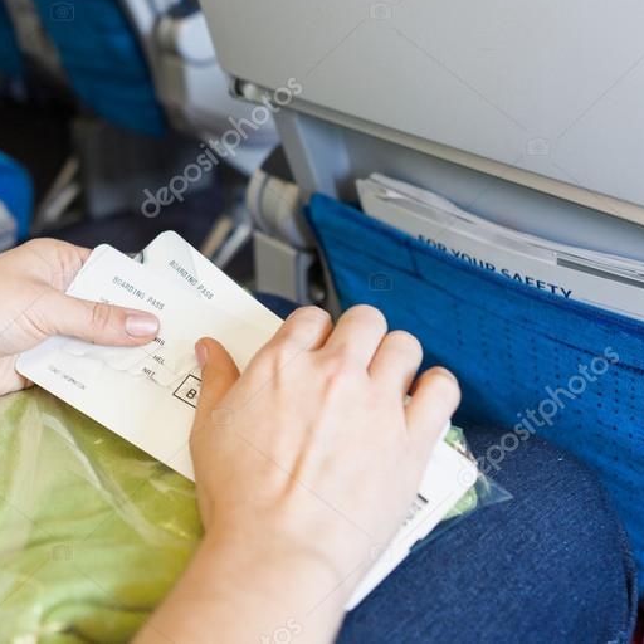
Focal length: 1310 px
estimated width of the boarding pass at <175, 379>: 9.1 centimetres
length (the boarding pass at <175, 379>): 20.7 centimetres
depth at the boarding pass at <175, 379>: 61.4 centimetres
